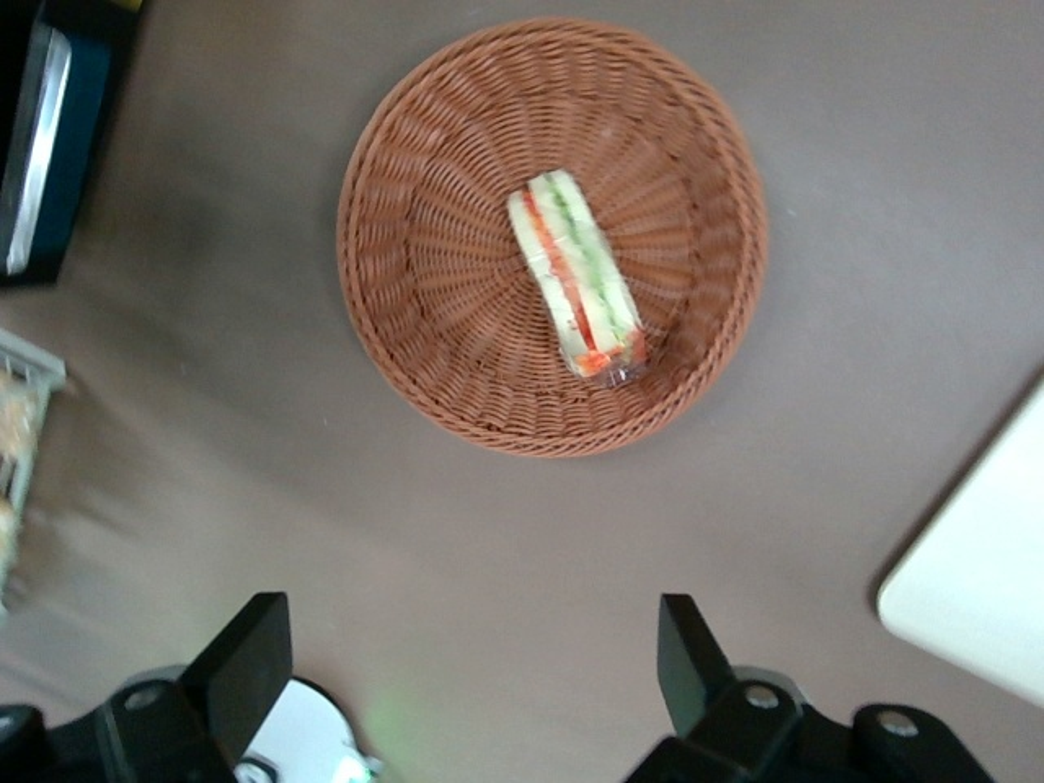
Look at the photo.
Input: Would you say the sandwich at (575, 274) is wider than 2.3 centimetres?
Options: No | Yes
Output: Yes
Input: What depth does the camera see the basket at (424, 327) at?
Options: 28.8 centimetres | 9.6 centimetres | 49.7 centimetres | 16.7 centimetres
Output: 49.7 centimetres
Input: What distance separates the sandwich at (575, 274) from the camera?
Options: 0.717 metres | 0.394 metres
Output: 0.394 metres
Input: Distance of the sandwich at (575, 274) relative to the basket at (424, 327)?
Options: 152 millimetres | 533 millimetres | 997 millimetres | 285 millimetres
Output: 152 millimetres
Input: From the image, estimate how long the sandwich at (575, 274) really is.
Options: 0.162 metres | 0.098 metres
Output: 0.162 metres
